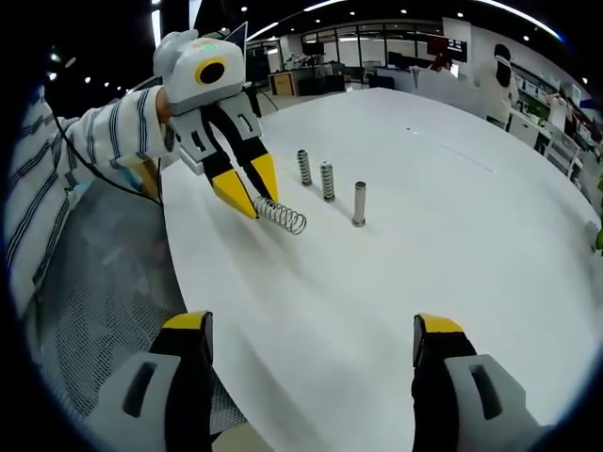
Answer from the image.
[request] Which is closest to the camera between the point at [449, 268] and the point at [286, 144]? Tell me briefly.
[reply] The point at [449, 268] is closer.
[request] Depth reading at the point at [316, 181]? Tell me briefly.
[reply] Its depth is about 31.4 centimetres.
[request] Quick one: depth of the point at [170, 245]? Tell me briefly.
[reply] Approximately 26.6 centimetres.
[request] Pick the nearer of the point at [189, 194] and the point at [382, 88]. Tell me briefly.
[reply] the point at [189, 194]
[request] What's the distance from my viewpoint to the point at [299, 101]? Tell me briefly.
[reply] 361.0 centimetres from the camera.
